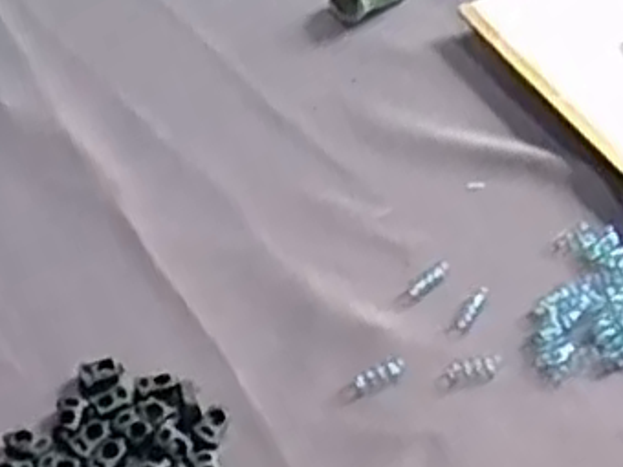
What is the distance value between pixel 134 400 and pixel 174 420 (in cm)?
1.6

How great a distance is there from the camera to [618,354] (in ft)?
1.466

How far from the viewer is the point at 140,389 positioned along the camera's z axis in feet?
1.340

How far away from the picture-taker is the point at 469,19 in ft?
1.875

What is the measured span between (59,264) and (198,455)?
0.103 meters

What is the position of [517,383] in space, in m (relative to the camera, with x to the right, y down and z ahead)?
(0.075, 0.055, 0.435)

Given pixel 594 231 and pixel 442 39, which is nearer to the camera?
pixel 594 231

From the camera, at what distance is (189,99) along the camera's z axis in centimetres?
52.3

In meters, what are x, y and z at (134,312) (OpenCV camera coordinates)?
(-0.066, 0.029, 0.437)

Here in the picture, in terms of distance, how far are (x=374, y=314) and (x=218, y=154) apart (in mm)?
102

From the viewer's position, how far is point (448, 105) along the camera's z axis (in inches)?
21.33

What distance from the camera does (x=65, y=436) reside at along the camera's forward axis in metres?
0.394

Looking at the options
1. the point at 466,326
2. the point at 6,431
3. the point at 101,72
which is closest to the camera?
the point at 6,431

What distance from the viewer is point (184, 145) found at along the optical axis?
0.500m

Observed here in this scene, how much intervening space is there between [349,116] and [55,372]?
186 mm

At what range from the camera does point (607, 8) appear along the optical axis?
0.589 meters

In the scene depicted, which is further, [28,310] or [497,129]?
[497,129]

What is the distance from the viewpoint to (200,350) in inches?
16.87

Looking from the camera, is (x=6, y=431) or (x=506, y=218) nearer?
(x=6, y=431)

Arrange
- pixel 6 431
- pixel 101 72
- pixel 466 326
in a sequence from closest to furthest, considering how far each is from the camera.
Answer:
pixel 6 431, pixel 466 326, pixel 101 72

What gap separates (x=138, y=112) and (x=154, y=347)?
0.128 meters

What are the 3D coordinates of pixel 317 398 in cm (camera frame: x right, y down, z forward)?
(0.2, 5.8, 42.2)

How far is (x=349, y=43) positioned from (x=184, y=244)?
0.156m
